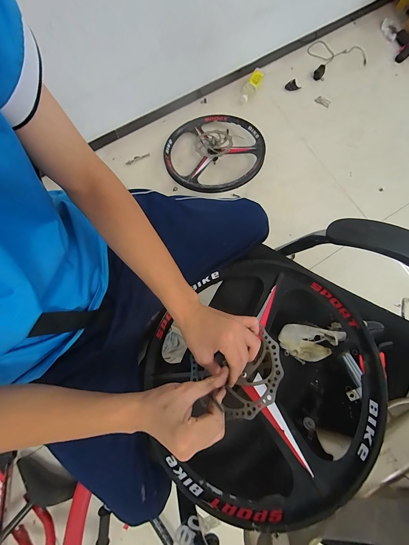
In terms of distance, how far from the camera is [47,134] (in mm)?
250

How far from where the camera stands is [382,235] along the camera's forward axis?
0.358 meters

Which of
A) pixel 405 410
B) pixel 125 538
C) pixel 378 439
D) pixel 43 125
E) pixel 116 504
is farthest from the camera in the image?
pixel 125 538

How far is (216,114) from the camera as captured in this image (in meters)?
1.101

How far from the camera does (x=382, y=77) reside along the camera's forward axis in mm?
1270

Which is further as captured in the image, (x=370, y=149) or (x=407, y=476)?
(x=370, y=149)

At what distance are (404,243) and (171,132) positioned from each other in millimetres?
1018

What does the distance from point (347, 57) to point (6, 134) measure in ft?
5.517

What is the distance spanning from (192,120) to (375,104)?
93.0 cm

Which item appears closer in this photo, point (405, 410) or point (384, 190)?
point (405, 410)

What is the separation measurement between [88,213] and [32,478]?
37.49 inches

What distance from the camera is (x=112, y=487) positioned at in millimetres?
459

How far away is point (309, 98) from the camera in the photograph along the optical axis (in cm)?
120.3

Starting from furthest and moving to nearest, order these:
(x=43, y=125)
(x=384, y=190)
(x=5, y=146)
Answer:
(x=384, y=190) > (x=43, y=125) > (x=5, y=146)

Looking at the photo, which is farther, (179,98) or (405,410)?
(179,98)

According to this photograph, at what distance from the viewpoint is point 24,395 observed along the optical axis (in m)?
0.314

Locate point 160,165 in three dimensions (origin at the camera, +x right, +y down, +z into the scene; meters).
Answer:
(-0.189, -0.458, 1.065)

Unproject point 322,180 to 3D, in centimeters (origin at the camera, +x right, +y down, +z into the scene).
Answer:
(51.3, -40.0, 107.8)

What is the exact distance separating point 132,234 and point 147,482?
458mm

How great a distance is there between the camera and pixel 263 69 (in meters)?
1.209

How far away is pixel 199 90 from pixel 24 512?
5.606ft

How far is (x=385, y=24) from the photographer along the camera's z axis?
4.203ft

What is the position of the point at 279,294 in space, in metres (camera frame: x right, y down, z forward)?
(0.146, 0.043, 0.482)
